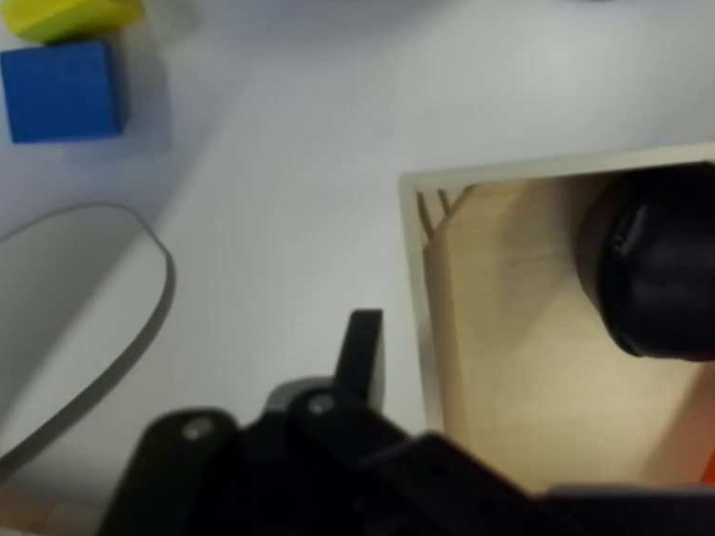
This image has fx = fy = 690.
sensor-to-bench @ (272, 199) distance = 23.9cm
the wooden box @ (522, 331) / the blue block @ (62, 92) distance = 16.6cm
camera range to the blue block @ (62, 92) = 22.9cm
